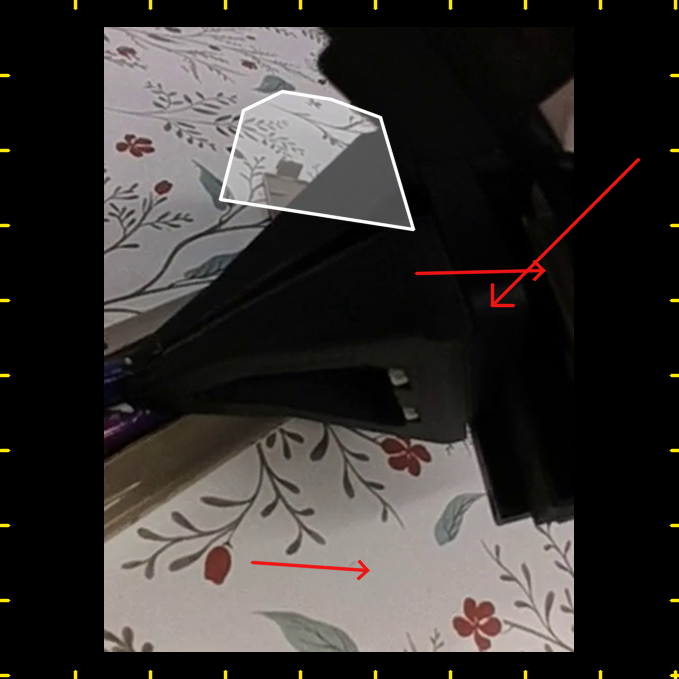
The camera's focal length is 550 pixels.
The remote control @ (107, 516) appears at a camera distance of 11.8 cm.
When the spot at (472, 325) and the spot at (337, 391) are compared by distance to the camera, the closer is the spot at (472, 325).
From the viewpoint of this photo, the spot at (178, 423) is 13.2 cm away.
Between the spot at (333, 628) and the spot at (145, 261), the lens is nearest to the spot at (333, 628).
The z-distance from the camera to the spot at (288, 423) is 17.0 cm.
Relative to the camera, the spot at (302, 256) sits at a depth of 10.0 cm.
